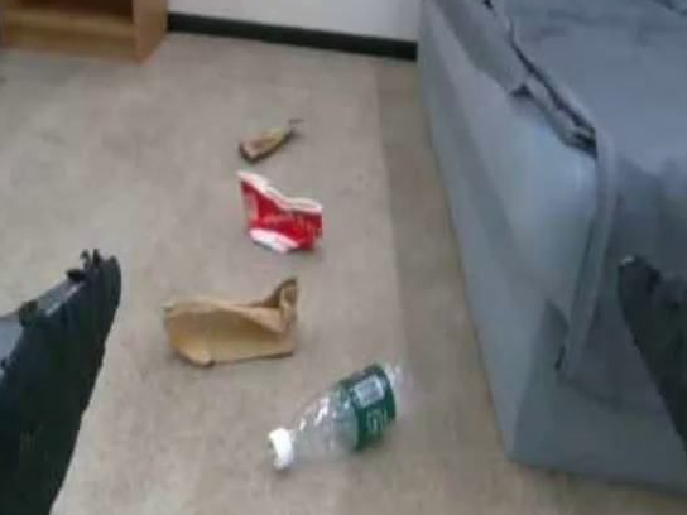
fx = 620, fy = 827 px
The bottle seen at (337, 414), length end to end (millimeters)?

159 mm.

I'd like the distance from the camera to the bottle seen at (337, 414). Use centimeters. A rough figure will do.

72 cm.

